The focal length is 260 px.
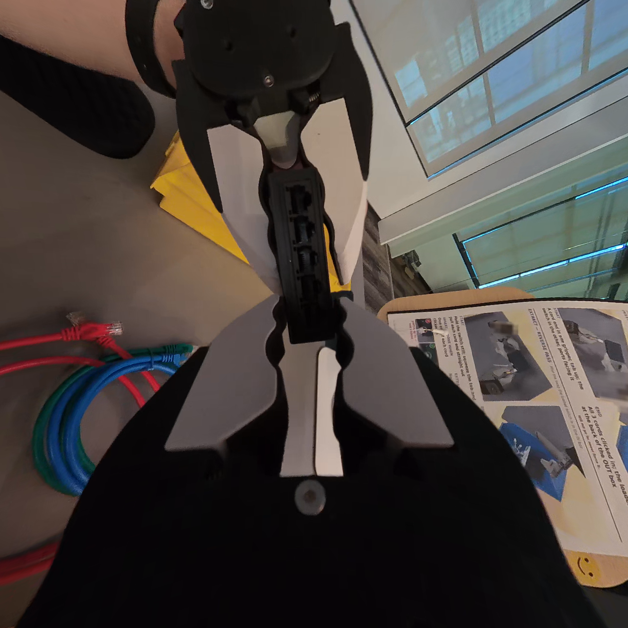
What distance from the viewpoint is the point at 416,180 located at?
3.126 m

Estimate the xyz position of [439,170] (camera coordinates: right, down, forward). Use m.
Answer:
(1.461, -1.663, 3.061)

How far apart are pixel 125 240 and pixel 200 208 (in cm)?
8.8

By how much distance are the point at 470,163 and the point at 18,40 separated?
364.6cm

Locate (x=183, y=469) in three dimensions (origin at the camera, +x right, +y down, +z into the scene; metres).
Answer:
(-0.029, 0.035, 0.058)

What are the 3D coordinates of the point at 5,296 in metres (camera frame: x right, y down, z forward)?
(-0.238, -0.014, 0.203)

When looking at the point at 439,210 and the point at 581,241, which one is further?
the point at 581,241

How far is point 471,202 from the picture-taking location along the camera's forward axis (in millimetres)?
2904

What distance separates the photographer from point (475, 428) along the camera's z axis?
67 mm

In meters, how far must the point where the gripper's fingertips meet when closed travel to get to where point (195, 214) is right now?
0.256

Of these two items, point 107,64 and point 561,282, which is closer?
point 107,64

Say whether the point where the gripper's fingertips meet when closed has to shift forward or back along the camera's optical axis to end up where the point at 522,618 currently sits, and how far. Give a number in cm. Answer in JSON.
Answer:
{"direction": "back", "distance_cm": 10.8}

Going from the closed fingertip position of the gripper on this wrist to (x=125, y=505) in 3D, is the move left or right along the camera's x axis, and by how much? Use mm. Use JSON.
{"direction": "left", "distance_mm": 36}

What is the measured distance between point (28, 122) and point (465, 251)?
4933mm

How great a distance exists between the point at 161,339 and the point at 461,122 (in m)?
3.462

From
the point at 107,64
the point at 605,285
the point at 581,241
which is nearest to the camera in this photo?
the point at 107,64

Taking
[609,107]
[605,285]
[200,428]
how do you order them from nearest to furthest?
[200,428] < [609,107] < [605,285]

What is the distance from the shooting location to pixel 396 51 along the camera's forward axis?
2168 millimetres

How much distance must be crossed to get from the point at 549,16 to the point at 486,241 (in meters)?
2.548

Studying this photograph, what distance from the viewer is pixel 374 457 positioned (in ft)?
0.198

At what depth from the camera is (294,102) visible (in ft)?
0.447

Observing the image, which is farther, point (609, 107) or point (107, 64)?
point (609, 107)

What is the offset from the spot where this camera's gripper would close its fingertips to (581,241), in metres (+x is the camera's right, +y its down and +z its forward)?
(4.069, -1.094, 3.858)

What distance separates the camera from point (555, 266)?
4521 millimetres

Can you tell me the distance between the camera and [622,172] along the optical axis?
3.038 m

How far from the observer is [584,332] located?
35.4 cm

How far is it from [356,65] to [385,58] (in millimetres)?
2960
